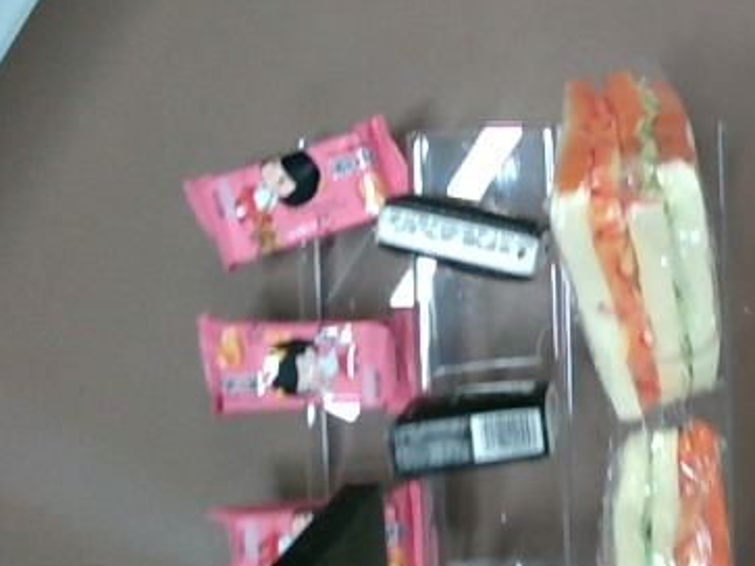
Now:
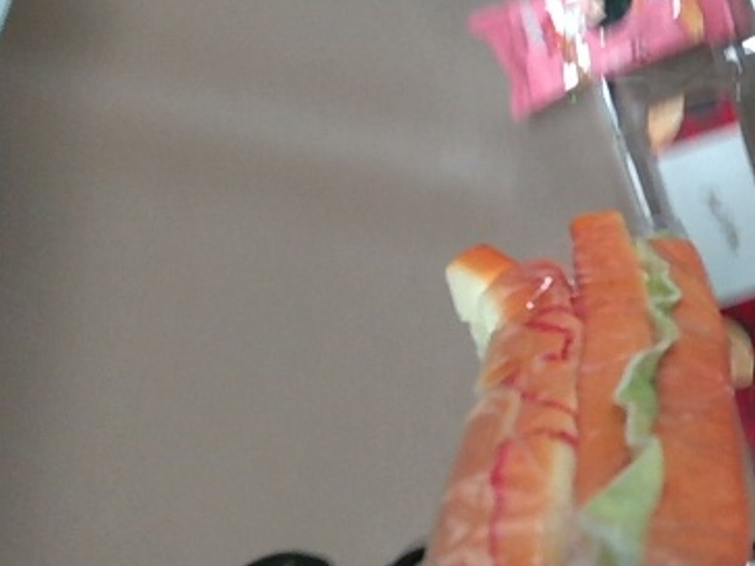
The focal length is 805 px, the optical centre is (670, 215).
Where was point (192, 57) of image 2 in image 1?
out of view
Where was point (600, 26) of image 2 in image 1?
hidden
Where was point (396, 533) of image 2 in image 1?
out of view
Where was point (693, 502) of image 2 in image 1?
out of view
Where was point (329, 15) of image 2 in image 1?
[116, 423]
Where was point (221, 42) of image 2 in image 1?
[10, 416]
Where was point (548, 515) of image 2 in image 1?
out of view
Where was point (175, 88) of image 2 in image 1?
out of view
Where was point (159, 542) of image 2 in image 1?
out of view
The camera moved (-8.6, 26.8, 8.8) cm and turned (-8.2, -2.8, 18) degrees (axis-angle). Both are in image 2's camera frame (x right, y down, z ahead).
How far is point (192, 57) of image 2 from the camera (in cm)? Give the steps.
Match in image 1: out of view, so can't triangulate
Depth by eye ≈ 44.9 cm
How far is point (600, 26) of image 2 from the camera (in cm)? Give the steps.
Match in image 1: hidden, so can't triangulate
Depth by eye ≈ 39.0 cm
